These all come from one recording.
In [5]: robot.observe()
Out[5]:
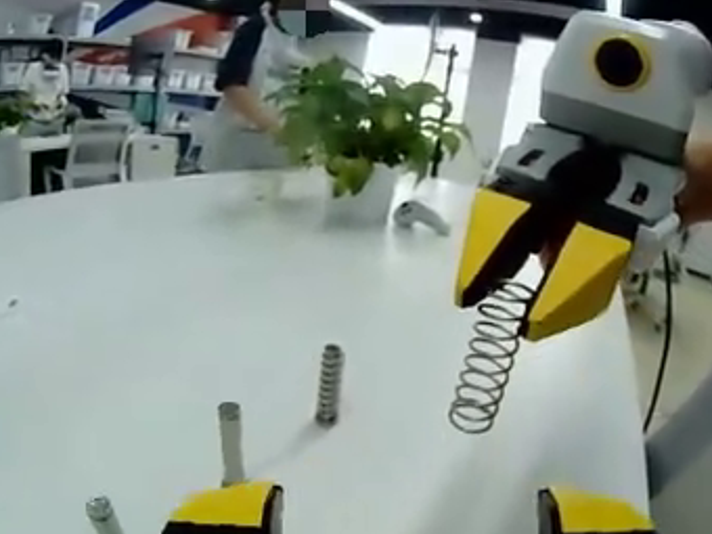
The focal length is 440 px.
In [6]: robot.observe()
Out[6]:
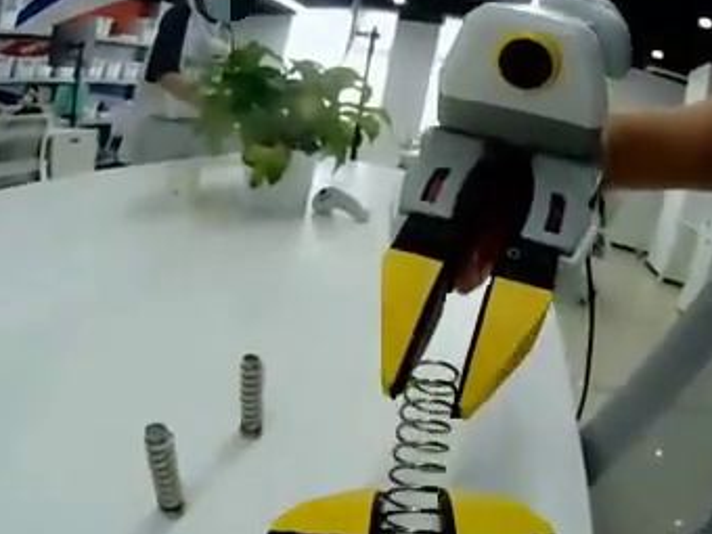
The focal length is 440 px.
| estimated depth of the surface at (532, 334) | 13.0 cm |
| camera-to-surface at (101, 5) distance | 373.2 cm |
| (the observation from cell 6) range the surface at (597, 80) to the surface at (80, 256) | 59.7 cm |
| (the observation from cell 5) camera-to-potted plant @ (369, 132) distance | 81.7 cm |
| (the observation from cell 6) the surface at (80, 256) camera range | 51.4 cm |
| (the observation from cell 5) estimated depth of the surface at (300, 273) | 56.6 cm |
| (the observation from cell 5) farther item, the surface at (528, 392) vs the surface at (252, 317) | the surface at (252, 317) |
